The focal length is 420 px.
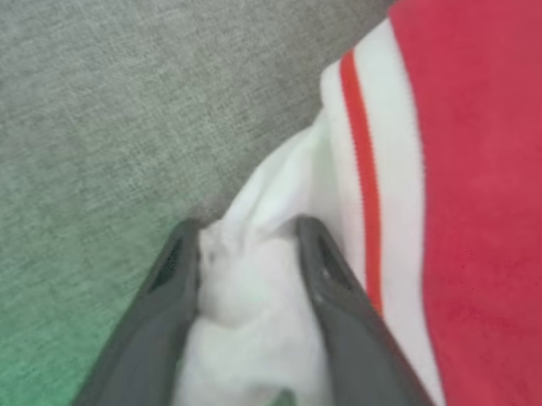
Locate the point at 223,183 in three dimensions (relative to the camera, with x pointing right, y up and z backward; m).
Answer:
(-0.012, 0.005, -0.110)

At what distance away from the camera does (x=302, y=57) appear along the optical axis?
0.123 meters

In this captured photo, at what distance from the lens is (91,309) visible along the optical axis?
97 millimetres

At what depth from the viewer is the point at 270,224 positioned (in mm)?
99

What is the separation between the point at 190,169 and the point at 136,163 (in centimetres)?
1.4

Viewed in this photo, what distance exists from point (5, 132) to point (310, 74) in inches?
3.25

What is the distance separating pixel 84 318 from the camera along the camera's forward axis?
0.315 ft

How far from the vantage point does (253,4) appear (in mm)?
122

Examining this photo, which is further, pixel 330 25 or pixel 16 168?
pixel 330 25

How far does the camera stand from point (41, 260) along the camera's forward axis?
9.6cm

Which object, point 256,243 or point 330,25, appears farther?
point 330,25

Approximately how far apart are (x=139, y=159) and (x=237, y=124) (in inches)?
1.10

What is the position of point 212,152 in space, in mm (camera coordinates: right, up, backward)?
(-15, 14, -110)

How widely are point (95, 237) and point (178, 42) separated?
5.7 cm

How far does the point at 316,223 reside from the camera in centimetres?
9.8

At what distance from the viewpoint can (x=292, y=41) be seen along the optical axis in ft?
0.403

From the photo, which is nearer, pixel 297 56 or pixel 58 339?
pixel 58 339

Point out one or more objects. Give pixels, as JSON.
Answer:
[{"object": "bunched white sleeve", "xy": [258, 308]}]
